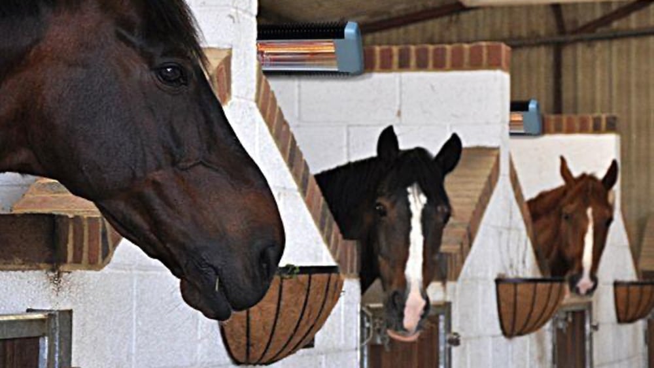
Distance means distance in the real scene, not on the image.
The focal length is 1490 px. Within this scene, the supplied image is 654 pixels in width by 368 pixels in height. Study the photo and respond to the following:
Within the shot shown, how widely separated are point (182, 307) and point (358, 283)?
1.19 metres

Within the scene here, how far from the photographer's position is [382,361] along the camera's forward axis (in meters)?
4.53

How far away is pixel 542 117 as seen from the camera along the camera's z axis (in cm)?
724

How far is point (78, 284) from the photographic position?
7.61ft

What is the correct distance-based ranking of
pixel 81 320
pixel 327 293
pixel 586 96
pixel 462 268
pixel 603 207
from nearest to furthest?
pixel 81 320 < pixel 327 293 < pixel 462 268 < pixel 603 207 < pixel 586 96

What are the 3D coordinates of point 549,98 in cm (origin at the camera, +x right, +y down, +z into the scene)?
(165, -64, 1107)

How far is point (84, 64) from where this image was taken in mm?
1590

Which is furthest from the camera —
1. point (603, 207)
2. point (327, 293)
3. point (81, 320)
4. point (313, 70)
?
point (603, 207)

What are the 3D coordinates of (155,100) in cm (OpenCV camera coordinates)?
(-19, -9, 163)

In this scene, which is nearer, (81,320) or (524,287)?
(81,320)

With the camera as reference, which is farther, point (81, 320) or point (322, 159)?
point (322, 159)

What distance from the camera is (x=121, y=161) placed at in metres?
1.61

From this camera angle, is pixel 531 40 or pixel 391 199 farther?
pixel 531 40

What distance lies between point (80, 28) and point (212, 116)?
18 cm

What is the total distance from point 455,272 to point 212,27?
7.35ft

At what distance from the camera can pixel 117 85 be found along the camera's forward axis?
5.29 feet

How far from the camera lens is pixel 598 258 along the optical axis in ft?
23.0

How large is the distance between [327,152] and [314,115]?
5.5 inches

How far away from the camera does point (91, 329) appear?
2.37 metres

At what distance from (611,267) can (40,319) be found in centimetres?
584

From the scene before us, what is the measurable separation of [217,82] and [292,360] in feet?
2.65

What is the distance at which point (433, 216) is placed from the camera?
4355mm

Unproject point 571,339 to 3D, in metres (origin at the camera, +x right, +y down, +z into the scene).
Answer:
(1.14, 0.72, 6.94)
